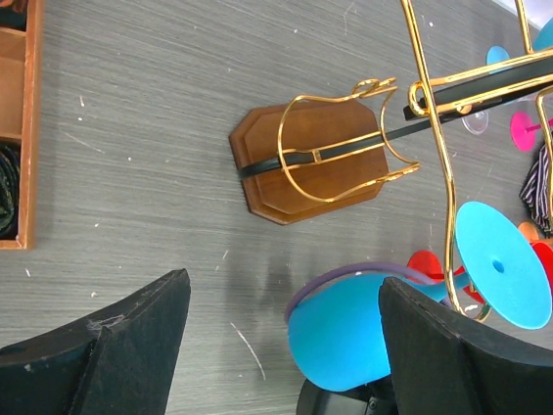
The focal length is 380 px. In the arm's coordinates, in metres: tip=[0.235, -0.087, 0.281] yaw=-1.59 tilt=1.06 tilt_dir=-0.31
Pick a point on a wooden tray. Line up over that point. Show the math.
Wooden tray: at (7, 53)
Spot straight below the gripper: (160, 276)
Gap right in the image ≈ -0.140 m
Gap up in the image ≈ 0.188 m
Image right, in the arm's axes = (cos(yaw), sin(yaw)) = (cos(-1.59), sin(-1.59)) = (-0.019, -1.000)
Image up, in the arm's axes = (-sin(yaw), cos(yaw)) = (1.000, -0.019)
Move = gap right × image right + gap up × image up = -0.140 × (-0.019, -1.000) + 0.188 × (1.000, -0.019) = (0.191, 0.136) m
New position = tip + move = (0.235, -0.087) + (0.191, 0.136) = (0.426, 0.049) m
Length of the move = √(0.191² + 0.136²) = 0.234 m
Lined up already (within 0.02 m)? 0.234 ≥ 0.02, so no
